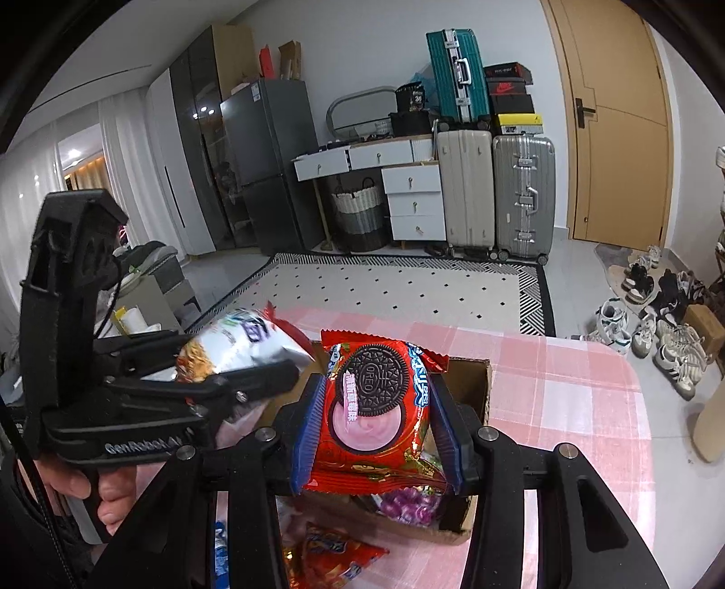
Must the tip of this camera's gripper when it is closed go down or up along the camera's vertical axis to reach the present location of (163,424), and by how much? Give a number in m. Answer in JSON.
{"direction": "down", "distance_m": 0.022}

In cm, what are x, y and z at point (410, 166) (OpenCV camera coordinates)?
(23.8, -96.7, 164.4)

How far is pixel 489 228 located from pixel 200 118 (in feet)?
10.111

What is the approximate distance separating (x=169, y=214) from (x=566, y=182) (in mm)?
4505

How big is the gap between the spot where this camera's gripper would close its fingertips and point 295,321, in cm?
49.5

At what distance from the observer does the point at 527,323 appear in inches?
48.55

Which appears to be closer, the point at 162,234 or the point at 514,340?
the point at 514,340

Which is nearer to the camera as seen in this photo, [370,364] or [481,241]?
[370,364]

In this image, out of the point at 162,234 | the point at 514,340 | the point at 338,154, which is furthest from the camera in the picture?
the point at 162,234

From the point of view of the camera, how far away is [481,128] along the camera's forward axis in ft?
4.444

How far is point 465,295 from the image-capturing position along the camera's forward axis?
4.895ft

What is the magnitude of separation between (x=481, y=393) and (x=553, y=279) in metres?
1.577

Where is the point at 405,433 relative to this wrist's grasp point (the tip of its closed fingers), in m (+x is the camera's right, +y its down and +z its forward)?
(0.010, 0.008, -0.033)

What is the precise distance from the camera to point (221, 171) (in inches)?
92.30

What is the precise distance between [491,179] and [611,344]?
1178 millimetres

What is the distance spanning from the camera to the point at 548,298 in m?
1.334

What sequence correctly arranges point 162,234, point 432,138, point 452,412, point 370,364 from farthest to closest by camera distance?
point 162,234 → point 432,138 → point 370,364 → point 452,412

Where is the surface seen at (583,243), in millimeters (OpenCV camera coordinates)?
(1723, -574, 1758)

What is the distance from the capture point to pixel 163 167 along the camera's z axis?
2468mm

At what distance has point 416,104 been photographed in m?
1.461

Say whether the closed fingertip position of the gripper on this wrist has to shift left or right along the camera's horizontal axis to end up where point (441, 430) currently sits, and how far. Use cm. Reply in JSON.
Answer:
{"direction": "right", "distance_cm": 2.2}

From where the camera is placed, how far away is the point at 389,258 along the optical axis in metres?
2.008

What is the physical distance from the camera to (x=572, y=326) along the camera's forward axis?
3.728ft

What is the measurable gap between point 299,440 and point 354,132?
2.448 meters

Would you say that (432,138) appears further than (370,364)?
Yes

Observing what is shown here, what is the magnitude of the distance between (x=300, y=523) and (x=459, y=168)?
1.816m

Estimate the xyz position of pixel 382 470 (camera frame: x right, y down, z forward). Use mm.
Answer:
(3, 60, 96)
